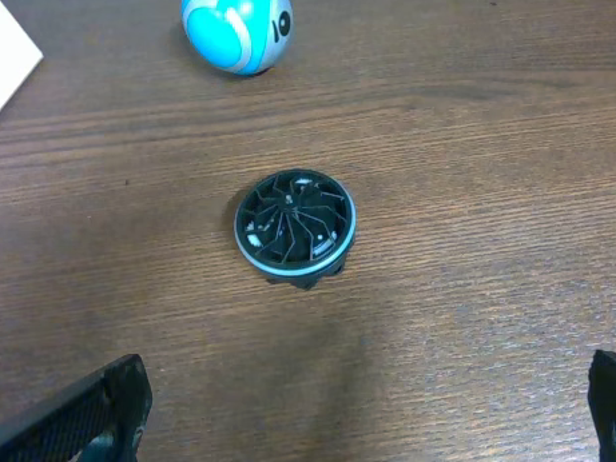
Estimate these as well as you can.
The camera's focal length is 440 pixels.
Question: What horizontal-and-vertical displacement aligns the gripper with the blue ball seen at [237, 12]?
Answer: To center the blue ball seen at [237, 12] on the tool axis, the gripper moves 62 mm left and 76 mm up.

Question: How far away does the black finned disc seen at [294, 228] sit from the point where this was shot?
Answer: The camera is separated from the black finned disc seen at [294, 228] by 184 mm.

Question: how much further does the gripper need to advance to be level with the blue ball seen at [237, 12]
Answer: Only counting the approach direction, the blue ball seen at [237, 12] is forward of the fingertip plane by 170 mm.

